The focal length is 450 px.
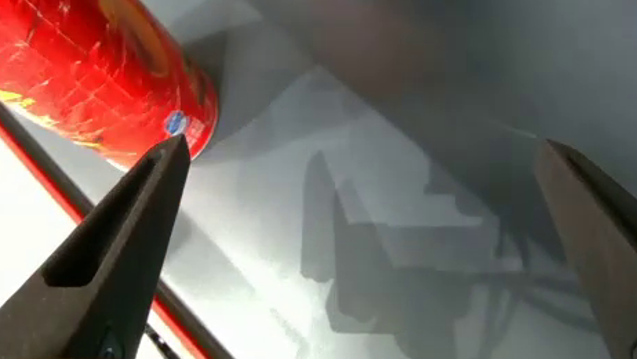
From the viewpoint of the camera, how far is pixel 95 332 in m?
0.07

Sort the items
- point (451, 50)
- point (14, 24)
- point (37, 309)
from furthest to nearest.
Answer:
1. point (451, 50)
2. point (14, 24)
3. point (37, 309)

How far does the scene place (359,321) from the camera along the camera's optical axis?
0.23 meters

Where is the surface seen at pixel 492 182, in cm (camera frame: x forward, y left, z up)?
(24.1, -9.5, -0.2)

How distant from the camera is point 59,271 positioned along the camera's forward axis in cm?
8.1

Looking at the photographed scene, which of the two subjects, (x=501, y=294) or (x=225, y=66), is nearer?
(x=501, y=294)

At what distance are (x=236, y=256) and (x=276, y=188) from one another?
4.1 centimetres

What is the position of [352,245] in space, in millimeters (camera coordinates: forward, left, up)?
(238, -18, -34)

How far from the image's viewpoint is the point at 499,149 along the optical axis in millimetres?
246

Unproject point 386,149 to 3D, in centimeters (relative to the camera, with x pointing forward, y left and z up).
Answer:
(24.9, -3.8, 1.7)

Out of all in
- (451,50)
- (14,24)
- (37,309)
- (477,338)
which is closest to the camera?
(37,309)

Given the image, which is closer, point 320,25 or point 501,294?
point 501,294

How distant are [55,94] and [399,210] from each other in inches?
6.58

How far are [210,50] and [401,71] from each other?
11.5 centimetres

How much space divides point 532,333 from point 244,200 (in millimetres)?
163

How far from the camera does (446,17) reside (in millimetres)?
266

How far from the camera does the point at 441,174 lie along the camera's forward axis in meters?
0.24

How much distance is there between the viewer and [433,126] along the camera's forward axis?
9.87 inches

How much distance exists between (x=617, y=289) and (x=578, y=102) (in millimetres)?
197

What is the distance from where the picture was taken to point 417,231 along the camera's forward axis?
23.8cm

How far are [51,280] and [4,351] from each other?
1.4cm

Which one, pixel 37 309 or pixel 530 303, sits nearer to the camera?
pixel 37 309

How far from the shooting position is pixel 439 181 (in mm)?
243
